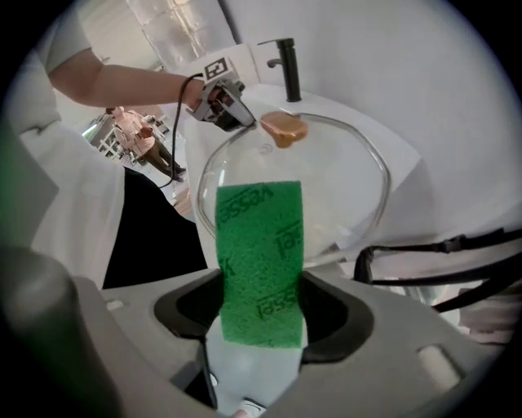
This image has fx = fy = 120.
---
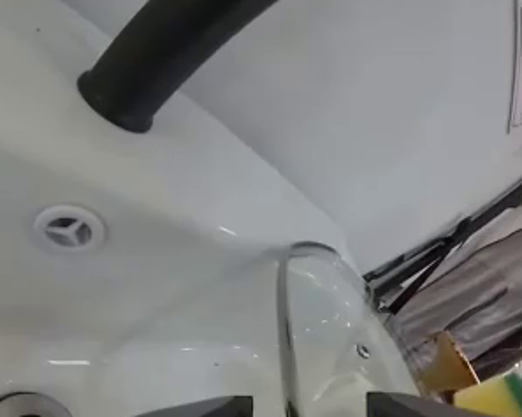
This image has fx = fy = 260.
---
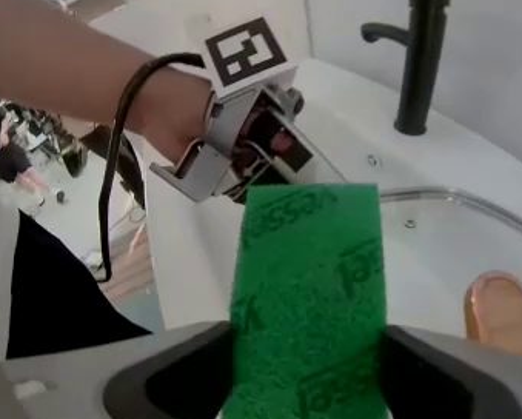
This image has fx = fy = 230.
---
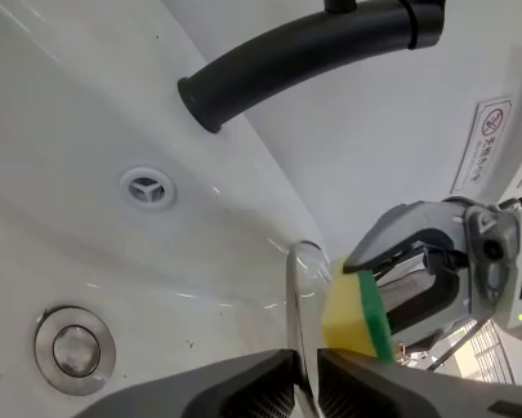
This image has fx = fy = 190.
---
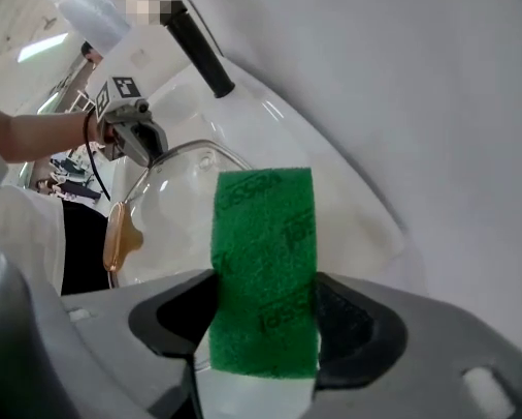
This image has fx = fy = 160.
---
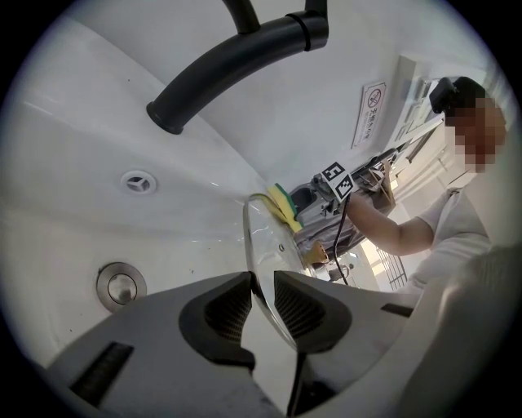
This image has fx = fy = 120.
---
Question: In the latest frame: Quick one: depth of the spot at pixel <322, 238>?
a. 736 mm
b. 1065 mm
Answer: a

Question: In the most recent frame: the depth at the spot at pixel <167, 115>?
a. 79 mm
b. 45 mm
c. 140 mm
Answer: a

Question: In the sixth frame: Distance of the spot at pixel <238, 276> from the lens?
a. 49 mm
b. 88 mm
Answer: b

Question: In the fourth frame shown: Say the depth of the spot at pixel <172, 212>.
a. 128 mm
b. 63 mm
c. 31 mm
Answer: a

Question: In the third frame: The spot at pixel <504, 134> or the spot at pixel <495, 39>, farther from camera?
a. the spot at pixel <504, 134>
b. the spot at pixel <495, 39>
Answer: a

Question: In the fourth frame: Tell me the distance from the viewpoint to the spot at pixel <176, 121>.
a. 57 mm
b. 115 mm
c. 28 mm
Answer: b

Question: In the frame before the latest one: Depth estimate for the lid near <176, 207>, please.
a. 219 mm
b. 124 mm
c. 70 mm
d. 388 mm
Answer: a

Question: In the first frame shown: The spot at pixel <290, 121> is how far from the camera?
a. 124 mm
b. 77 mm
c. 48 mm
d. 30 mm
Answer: a

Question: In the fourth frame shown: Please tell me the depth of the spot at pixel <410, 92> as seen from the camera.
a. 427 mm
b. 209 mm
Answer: b

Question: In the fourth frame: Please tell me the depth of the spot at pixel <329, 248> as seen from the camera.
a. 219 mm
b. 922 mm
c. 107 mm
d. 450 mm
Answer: d

